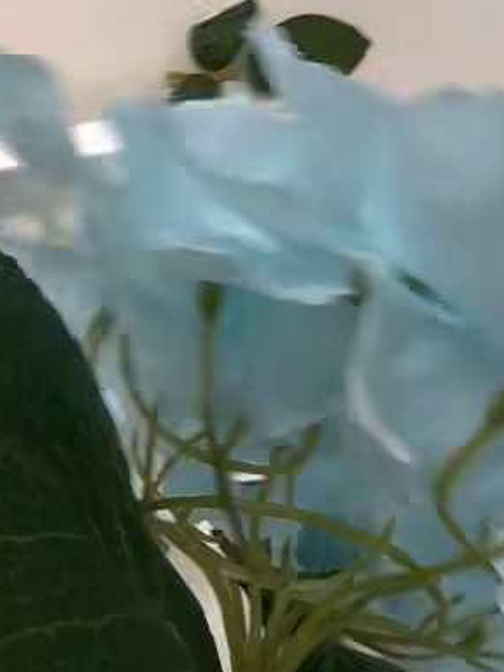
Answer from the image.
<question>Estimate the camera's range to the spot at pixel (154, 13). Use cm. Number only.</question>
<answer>40.9</answer>
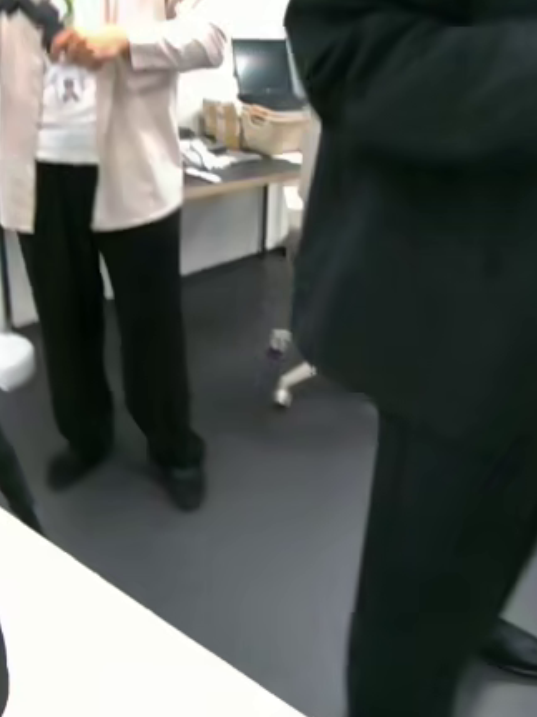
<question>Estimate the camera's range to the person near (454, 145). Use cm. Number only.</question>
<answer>46.6</answer>
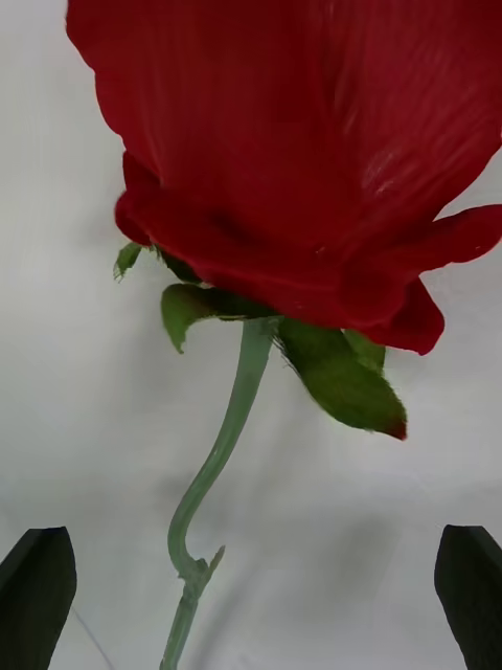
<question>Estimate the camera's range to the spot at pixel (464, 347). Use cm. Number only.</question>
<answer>11.7</answer>
